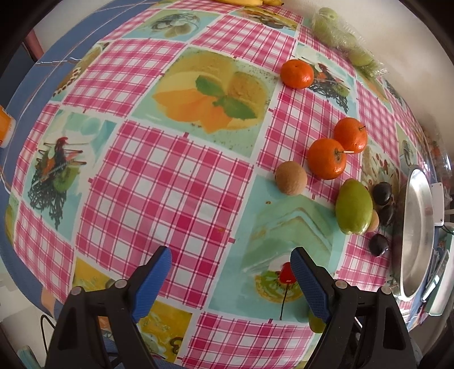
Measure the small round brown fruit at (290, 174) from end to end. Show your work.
Physical size ≈ 2.6 cm
Edges: (286, 161), (296, 195)
Size in the image = √((296 - 286)² + (195 - 161)²) = 35 px
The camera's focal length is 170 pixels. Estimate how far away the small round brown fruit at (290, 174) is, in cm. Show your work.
Depth = focal length · physical size / size in the image = 170 · 2.6 / 35 = 12.6 cm
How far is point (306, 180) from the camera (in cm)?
12.5
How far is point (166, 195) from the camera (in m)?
0.125
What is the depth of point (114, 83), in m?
0.125
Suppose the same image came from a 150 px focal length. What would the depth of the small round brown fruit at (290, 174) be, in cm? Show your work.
Depth = focal length · physical size / size in the image = 150 · 2.6 / 35 = 11.1 cm
